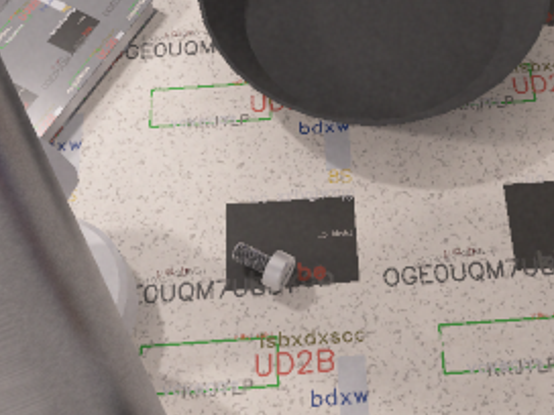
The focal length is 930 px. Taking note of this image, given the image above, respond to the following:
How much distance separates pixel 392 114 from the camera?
61.9cm

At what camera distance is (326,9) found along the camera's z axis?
2.162ft

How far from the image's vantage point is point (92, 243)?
1.869ft

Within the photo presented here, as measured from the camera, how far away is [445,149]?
2.000 feet

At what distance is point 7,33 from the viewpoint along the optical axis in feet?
2.171
